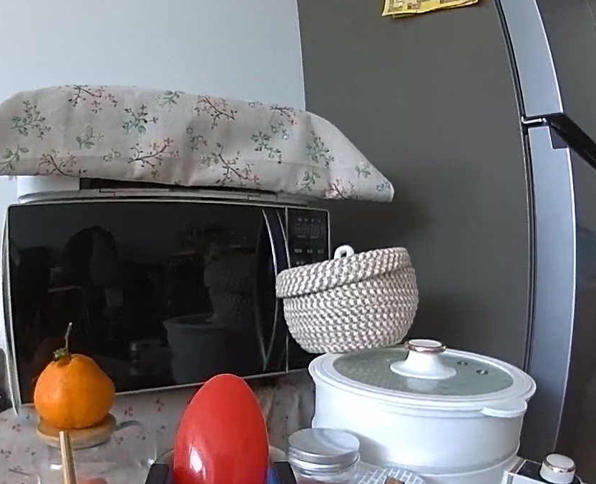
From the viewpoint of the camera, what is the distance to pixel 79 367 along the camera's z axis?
1.173 feet

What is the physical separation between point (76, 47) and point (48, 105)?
1.456 ft

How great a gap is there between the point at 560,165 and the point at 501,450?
403 mm

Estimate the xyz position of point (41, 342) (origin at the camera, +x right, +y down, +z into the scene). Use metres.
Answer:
(-0.293, 0.104, 0.434)

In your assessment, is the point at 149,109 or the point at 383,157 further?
the point at 383,157

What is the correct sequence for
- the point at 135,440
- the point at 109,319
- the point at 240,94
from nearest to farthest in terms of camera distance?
the point at 135,440 < the point at 109,319 < the point at 240,94

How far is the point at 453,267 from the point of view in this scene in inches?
26.94

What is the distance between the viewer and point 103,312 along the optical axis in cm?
48.4

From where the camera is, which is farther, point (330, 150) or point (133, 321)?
point (330, 150)

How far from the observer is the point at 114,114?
0.49m

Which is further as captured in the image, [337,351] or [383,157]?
[383,157]

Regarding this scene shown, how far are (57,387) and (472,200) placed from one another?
0.62m

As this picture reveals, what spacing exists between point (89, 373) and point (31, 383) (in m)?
0.13

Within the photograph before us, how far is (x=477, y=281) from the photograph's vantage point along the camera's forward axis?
0.65m

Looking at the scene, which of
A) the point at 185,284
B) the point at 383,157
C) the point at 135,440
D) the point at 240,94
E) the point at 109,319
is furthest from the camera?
the point at 240,94

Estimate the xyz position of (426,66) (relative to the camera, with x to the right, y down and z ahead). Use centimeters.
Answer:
(23.4, -32.5, 73.1)

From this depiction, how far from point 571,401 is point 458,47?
57.0 centimetres

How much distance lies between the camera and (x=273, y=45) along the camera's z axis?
3.359ft

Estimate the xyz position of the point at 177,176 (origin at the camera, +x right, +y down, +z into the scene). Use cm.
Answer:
(-14.5, -8.6, 53.2)

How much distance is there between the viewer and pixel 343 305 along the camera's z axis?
0.46 m

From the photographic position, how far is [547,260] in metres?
0.55

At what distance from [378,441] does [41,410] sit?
12.16 inches

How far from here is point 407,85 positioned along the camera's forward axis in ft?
2.52
